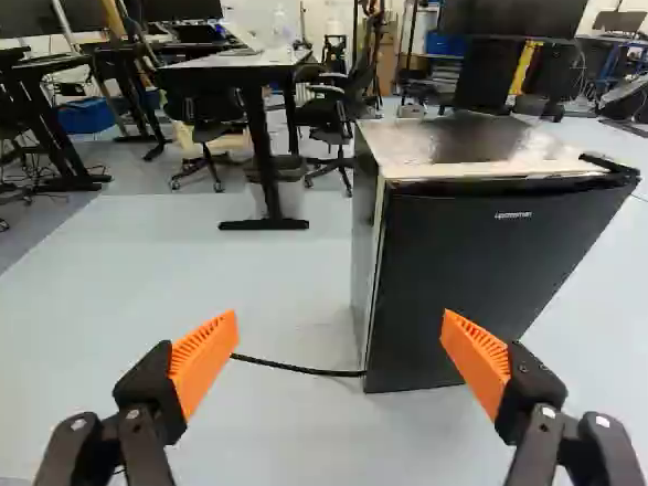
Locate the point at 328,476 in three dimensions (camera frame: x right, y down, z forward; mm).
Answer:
(12, 679, 730)

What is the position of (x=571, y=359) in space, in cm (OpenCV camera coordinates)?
(96.7, 45.5, 93.5)

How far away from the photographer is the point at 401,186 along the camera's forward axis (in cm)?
43.9

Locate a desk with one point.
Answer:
(238,60)

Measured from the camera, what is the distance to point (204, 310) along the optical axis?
48.44 inches

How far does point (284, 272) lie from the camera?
4.609ft

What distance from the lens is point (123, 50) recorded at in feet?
6.042

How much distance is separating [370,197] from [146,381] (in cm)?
53.5

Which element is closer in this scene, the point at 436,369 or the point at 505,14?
the point at 436,369

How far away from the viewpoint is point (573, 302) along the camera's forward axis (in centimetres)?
113.5

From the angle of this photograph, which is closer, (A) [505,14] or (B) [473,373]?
(B) [473,373]

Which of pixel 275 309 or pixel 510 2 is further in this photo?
pixel 510 2

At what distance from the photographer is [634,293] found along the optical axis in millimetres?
1162

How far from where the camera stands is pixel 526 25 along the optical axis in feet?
9.247

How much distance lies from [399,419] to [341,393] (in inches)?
8.16

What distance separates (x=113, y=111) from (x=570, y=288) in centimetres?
442.6

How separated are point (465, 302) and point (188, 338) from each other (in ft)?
2.075

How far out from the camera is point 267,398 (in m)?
0.914
